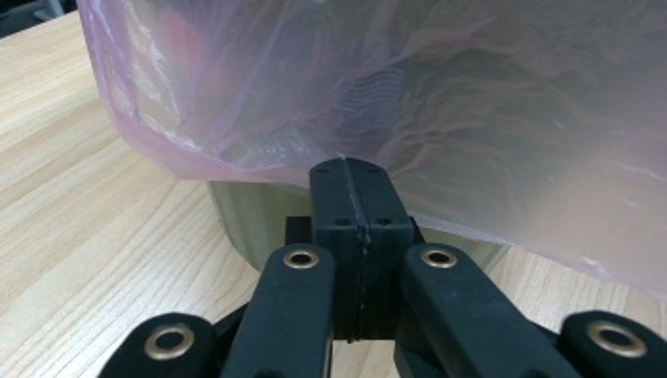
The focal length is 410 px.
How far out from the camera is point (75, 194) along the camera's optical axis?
0.215m

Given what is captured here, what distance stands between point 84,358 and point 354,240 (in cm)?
13.5

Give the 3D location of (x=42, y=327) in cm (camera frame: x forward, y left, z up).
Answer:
(16.2, 12.0, -5.7)

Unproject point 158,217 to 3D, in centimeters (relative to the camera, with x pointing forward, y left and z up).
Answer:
(20.8, 9.0, -1.5)

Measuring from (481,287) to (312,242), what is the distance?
3.8 centimetres

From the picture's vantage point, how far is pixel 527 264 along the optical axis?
202mm

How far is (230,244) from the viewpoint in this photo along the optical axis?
19.9 cm

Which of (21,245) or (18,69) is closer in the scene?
(21,245)

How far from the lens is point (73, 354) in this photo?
0.155 m

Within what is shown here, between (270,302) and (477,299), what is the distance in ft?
0.107

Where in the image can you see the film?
(403, 84)

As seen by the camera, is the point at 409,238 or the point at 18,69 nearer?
the point at 409,238

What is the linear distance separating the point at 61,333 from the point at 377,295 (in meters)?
0.145

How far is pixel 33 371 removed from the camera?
0.150 metres

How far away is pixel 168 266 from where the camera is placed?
18.7 cm

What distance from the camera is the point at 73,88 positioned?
0.286 metres

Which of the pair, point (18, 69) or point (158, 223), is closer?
point (158, 223)

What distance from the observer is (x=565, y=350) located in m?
0.062
